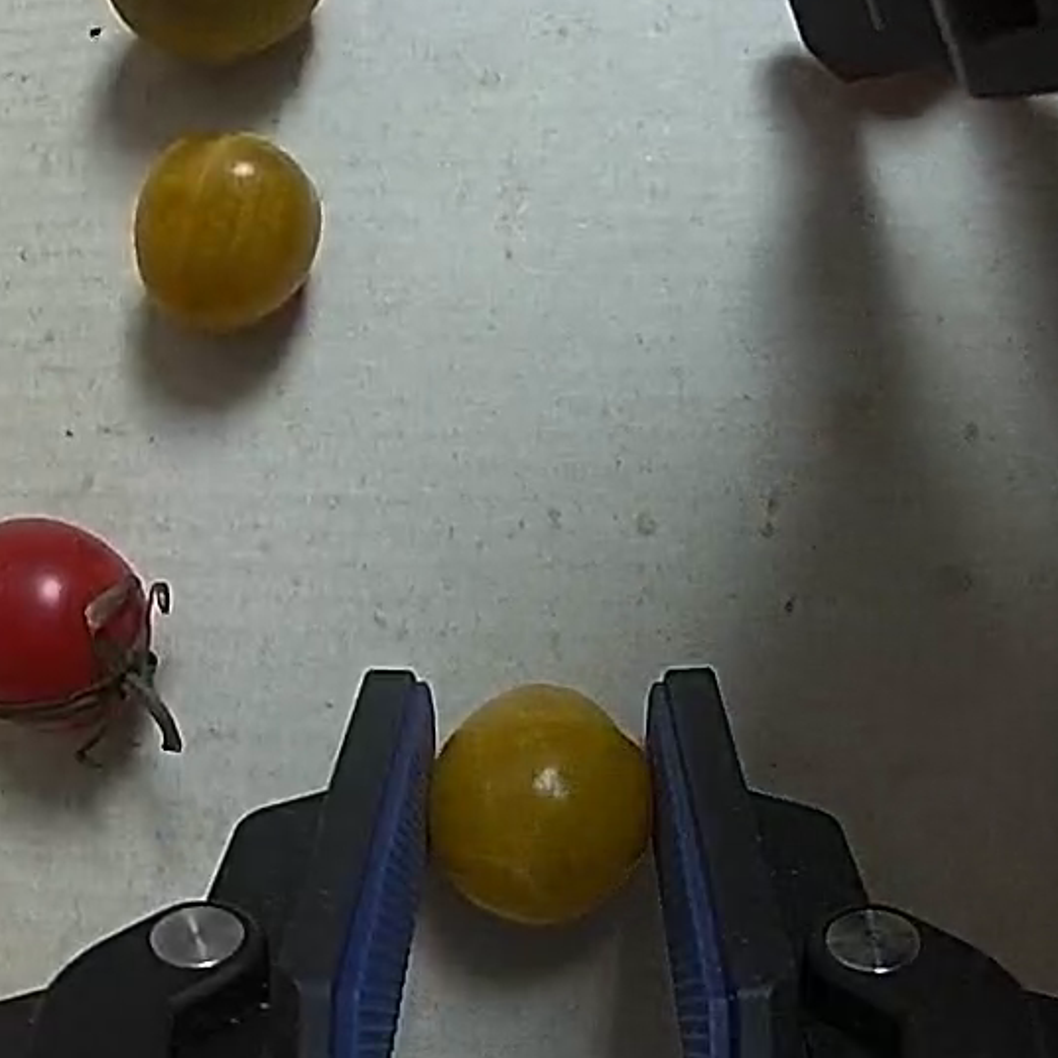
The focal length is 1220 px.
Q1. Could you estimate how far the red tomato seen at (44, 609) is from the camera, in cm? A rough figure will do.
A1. About 11 cm

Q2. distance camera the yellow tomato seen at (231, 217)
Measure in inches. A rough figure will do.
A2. About 5 in

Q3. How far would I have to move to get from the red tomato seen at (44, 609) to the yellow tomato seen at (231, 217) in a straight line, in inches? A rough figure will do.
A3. About 2 in

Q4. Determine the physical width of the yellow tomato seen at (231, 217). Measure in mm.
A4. About 20 mm

